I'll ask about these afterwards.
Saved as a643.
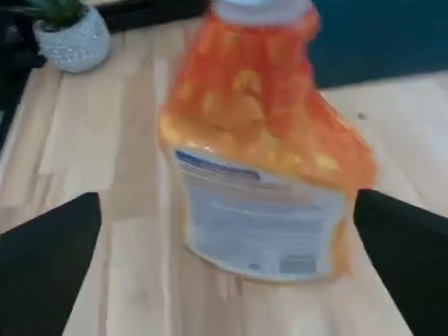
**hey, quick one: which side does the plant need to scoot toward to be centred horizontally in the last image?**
right

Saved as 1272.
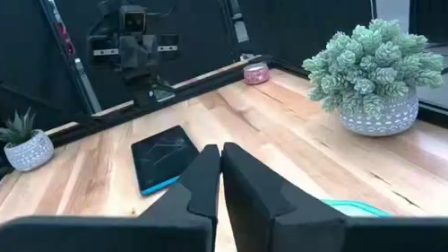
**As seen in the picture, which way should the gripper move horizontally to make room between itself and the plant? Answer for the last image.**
left

